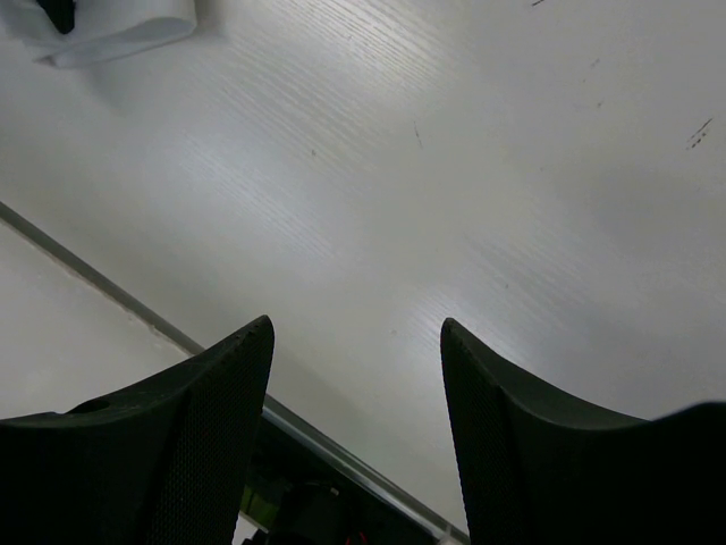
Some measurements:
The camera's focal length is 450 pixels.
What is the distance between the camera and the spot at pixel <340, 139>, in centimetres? about 29.6 centimeters
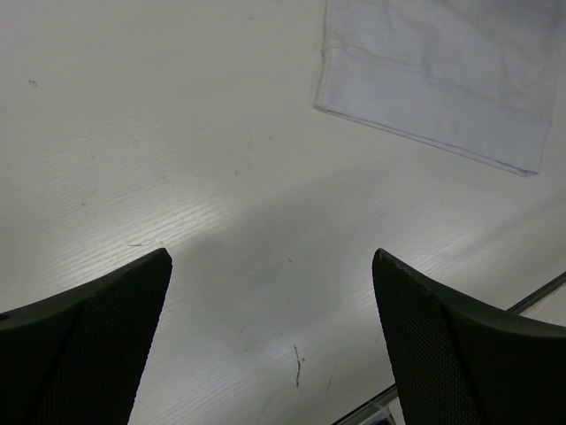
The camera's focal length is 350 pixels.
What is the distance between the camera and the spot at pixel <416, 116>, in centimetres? about 39.3 centimeters
